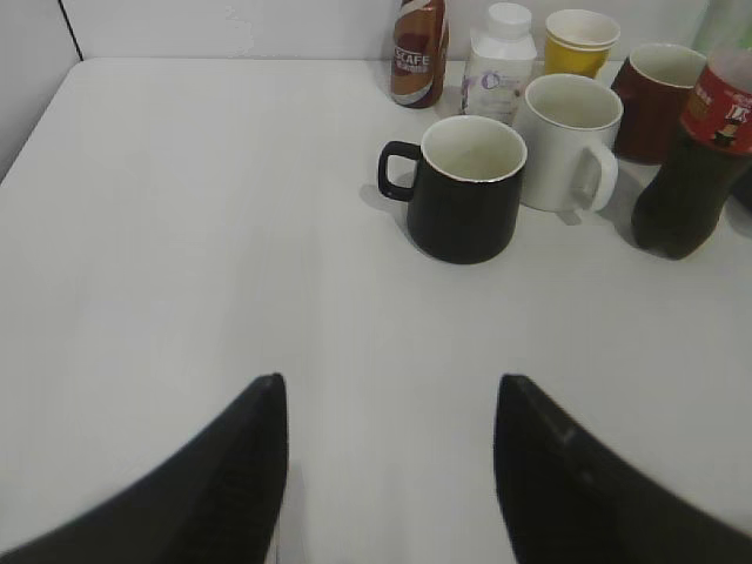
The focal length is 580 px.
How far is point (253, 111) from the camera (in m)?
0.598
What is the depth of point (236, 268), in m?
0.450
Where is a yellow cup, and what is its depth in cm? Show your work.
Position in the image: (582, 40)
Opposite edges: (545, 40), (612, 45)
Apparent span = √((612 - 545)² + (45 - 40)²) = 67 px
Real span ≈ 6.2 cm
Distance = focal length × real span / apparent span = 580 × 6.2 / 67 = 53.7 cm
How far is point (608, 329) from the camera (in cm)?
42.1
